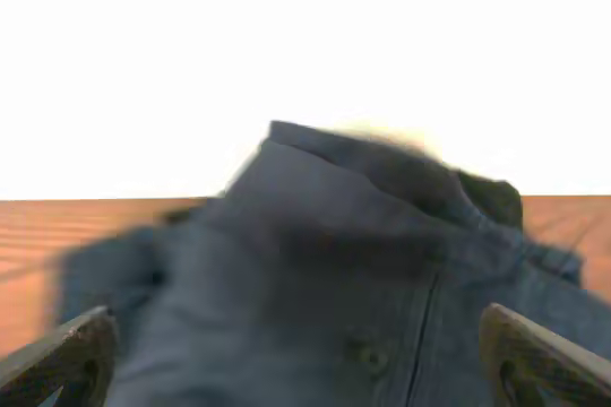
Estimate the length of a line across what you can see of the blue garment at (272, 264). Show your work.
Real size ≈ 32.0 cm
Edges: (65, 264), (581, 264)
Size in pixels = 581 − 65 = 516 px
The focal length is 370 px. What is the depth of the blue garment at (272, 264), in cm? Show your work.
Depth = focal length × real size / size in pixels = 370 × 32.0 / 516 = 22.9 cm
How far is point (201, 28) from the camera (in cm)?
20.5
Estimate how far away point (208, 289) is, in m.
0.207
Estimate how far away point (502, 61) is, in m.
0.225
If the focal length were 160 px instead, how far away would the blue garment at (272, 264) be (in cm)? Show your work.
Depth = focal length × real size / size in pixels = 160 × 32.0 / 516 = 9.9 cm
